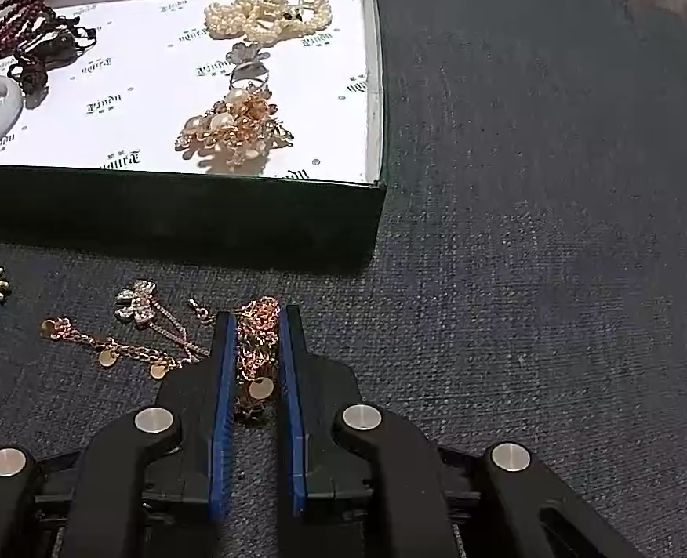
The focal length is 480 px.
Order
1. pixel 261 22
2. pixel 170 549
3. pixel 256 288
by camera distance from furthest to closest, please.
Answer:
pixel 261 22 → pixel 256 288 → pixel 170 549

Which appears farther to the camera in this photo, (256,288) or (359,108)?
(359,108)

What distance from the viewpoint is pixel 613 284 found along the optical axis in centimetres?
16.4

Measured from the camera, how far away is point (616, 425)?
13.4 centimetres

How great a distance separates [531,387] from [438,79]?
160 mm

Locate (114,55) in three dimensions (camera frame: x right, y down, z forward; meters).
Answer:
(-0.128, -0.126, 0.228)

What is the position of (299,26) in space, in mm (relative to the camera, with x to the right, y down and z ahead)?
(-21, -136, 234)

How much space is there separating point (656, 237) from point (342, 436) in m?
0.173

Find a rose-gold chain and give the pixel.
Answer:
(259, 324)

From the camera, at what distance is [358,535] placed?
0.117 meters

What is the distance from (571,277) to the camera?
0.542 ft

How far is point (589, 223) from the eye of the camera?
179mm

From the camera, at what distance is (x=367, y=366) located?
14.4cm

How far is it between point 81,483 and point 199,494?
0.018 m

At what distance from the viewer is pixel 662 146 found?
213 mm

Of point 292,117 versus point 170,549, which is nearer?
point 170,549

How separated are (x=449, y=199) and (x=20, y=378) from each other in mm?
167

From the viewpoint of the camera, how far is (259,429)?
131 millimetres

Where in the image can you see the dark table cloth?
(605, 231)
